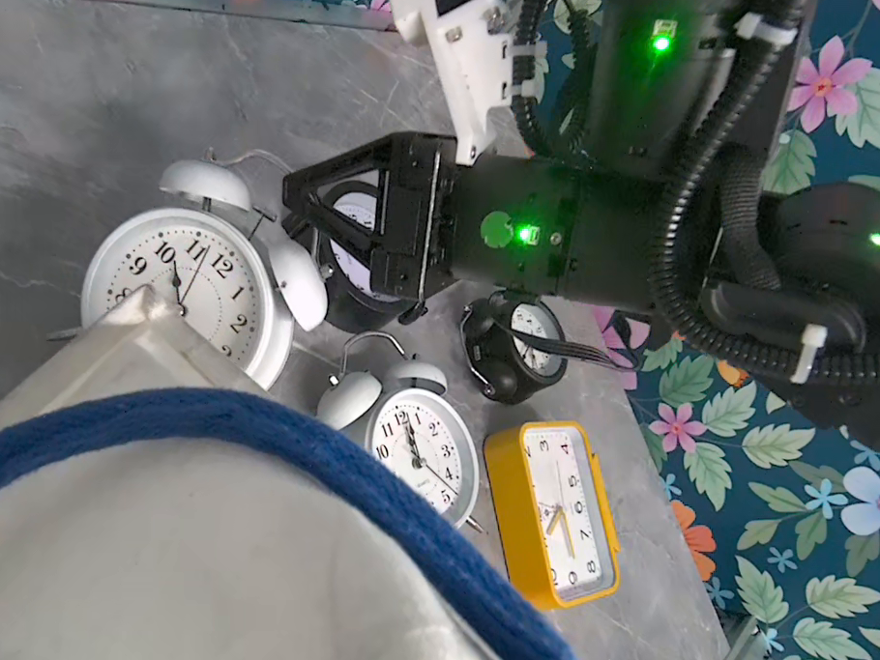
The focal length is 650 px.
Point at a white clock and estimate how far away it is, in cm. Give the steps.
Location: (242, 279)
Opposite edges: (112, 232), (324, 304)
Span in the image = √((324 − 112)² + (304 − 232)²) = 224 px
Real span ≈ 11.1 cm
Distance from the camera = focal length × real span ÷ span in the image = 650 × 11.1 ÷ 224 = 32.2 cm
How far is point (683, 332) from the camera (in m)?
0.249
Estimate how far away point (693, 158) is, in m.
0.233
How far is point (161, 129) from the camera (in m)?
0.458
